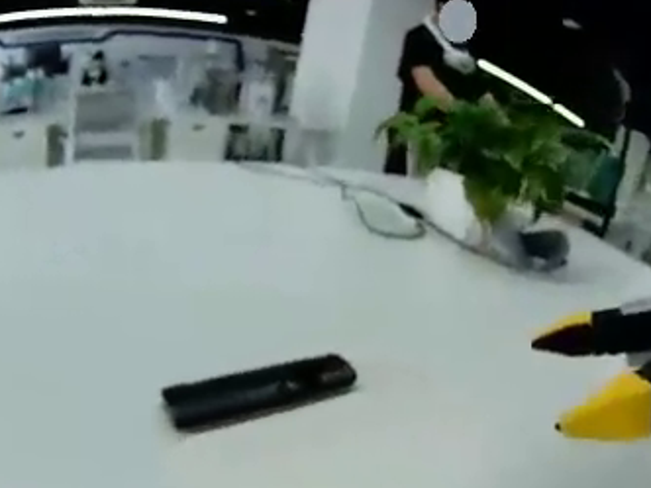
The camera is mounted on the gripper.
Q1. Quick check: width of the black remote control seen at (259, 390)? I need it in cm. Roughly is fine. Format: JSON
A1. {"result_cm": 4}

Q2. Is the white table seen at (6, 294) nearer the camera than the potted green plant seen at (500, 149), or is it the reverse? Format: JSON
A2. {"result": "white table"}

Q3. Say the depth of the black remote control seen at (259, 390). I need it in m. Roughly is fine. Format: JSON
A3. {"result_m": 0.29}

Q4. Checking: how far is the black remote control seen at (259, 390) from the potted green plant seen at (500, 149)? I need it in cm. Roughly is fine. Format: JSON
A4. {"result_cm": 60}

